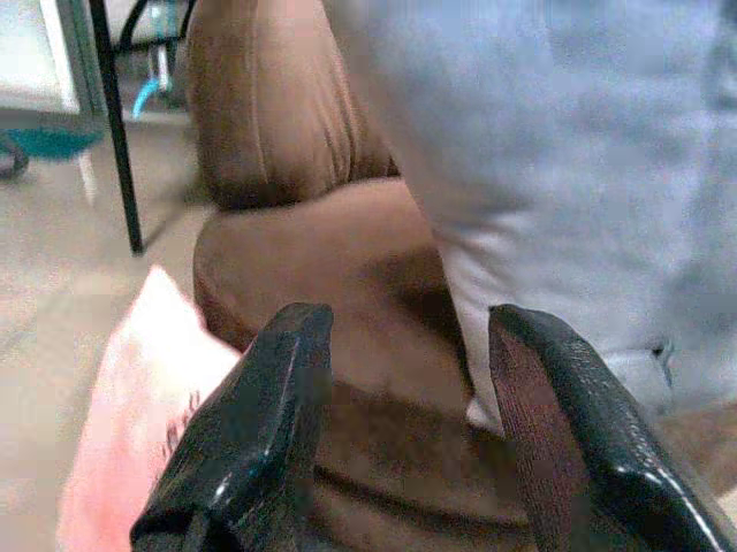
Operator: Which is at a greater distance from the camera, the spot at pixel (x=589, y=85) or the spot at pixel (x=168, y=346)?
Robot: The spot at pixel (x=168, y=346).
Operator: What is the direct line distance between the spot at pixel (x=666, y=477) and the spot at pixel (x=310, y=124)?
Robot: 0.574 metres.
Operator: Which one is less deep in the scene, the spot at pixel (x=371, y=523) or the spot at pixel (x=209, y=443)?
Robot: The spot at pixel (x=209, y=443).
